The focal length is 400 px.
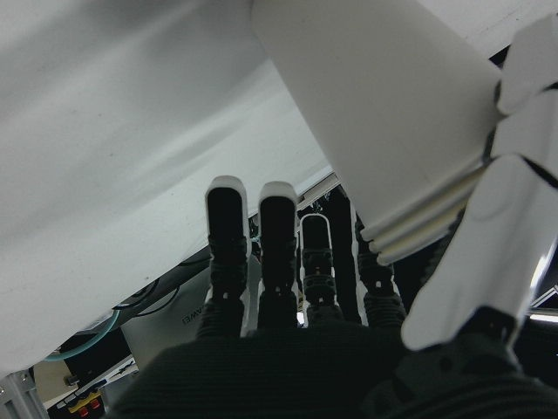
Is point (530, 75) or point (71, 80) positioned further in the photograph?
point (71, 80)

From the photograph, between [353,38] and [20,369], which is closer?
[353,38]

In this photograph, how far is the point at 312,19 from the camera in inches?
5.61

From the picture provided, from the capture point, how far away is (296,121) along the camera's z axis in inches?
12.36

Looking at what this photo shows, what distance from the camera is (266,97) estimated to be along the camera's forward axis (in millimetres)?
247

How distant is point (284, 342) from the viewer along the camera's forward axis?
90mm

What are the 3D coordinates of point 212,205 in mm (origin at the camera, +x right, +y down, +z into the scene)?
(-27, -3, 160)

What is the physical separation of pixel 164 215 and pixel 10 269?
107 millimetres

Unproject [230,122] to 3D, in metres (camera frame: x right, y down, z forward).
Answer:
(-0.030, -0.055, 0.247)

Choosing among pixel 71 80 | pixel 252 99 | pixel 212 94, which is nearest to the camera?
pixel 71 80

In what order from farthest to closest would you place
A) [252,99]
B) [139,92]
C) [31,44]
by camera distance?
[252,99], [139,92], [31,44]

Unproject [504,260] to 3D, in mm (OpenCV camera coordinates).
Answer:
(40, 9, 72)

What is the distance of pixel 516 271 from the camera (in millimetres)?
71

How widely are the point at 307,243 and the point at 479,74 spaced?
0.120 meters

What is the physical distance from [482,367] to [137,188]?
0.223 m

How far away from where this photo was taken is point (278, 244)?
175 mm

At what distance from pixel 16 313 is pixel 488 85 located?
345mm

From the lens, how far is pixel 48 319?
0.366m

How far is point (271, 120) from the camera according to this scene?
28.2cm

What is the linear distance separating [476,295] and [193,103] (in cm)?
16.9

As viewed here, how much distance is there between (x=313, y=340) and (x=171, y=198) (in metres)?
0.226

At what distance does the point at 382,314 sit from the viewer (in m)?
0.168

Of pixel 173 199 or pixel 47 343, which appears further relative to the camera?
pixel 47 343
